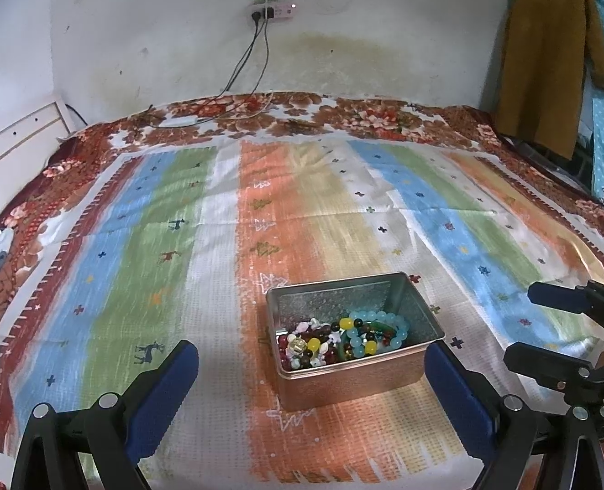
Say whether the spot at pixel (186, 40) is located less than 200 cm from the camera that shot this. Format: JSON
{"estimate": true}
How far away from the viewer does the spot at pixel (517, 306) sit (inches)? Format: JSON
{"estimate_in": 12.5}
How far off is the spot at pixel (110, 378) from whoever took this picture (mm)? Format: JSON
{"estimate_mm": 215}
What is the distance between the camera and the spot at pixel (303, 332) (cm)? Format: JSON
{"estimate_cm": 27.6}
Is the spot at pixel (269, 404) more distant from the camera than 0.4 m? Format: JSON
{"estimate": false}
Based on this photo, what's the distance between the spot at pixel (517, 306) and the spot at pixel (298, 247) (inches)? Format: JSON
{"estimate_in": 13.6}
